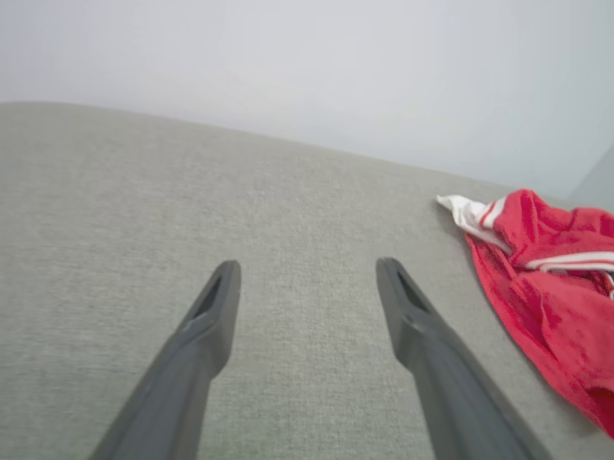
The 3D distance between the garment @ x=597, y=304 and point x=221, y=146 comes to thirty-seven centimetres.
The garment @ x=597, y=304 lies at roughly twenty-four centimetres from the camera.
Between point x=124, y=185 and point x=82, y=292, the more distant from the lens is point x=124, y=185.
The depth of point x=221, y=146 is thirty-eight centimetres.
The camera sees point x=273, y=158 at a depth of thirty-eight centimetres.
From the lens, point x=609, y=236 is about twenty-nine centimetres away.
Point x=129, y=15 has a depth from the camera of forty-three centimetres.
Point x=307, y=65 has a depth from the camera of fifty centimetres.
